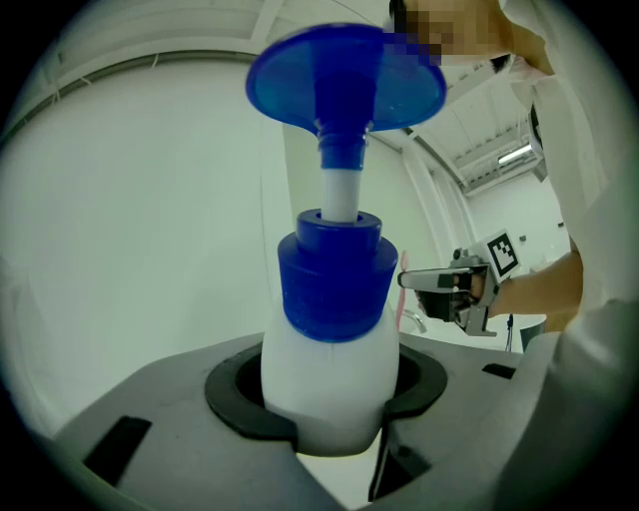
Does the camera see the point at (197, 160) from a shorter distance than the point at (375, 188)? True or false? True
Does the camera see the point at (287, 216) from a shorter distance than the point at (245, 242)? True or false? False
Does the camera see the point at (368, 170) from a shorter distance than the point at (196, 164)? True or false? False
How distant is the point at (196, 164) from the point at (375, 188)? They're about 107.4 centimeters apart.
